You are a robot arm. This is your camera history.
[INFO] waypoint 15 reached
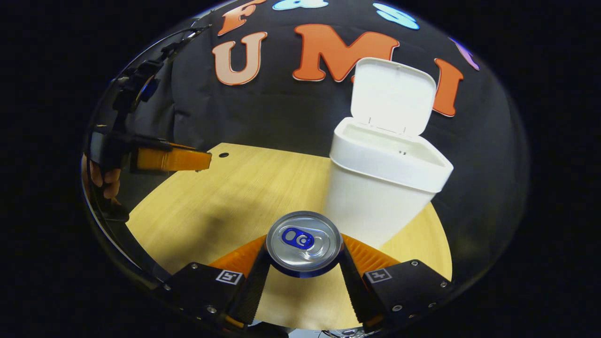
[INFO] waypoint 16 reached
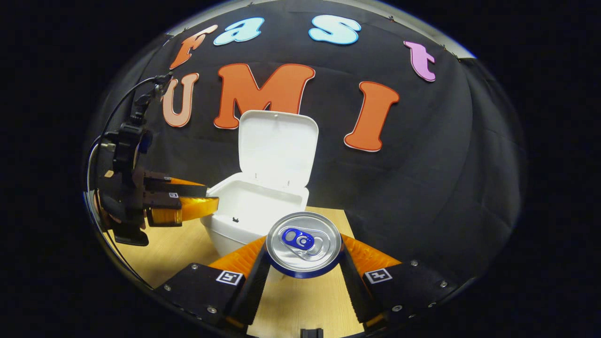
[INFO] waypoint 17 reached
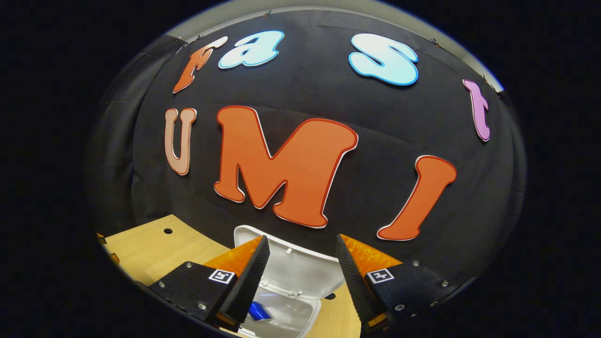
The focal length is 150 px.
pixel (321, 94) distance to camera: 27.1 cm.
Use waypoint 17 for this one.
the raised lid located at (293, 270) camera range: 17.4 cm.
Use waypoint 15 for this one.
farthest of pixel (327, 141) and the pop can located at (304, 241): Pixel (327, 141).
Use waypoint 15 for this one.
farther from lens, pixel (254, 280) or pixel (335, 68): Pixel (335, 68).
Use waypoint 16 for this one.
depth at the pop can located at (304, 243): 11.1 cm.
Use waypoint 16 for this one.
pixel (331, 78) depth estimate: 38.3 cm.
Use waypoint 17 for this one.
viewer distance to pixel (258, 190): 36.8 cm.
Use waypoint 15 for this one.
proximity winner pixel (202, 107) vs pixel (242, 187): Pixel (242, 187).
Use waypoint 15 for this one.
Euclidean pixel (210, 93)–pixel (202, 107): 9.6 cm.
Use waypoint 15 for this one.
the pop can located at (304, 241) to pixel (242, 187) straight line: 44.6 cm.
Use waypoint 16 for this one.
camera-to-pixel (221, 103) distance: 43.8 cm.
